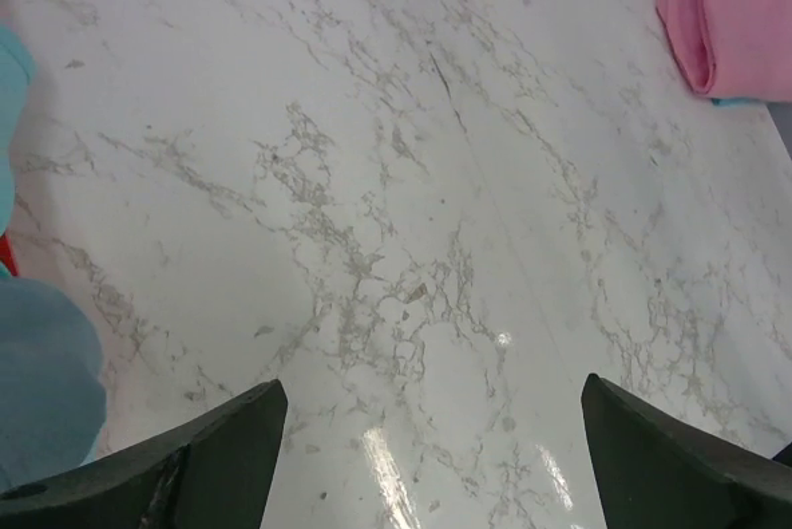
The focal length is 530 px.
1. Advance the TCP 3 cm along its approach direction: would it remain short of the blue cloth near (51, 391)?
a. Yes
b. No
b
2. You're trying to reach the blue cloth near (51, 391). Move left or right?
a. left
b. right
a
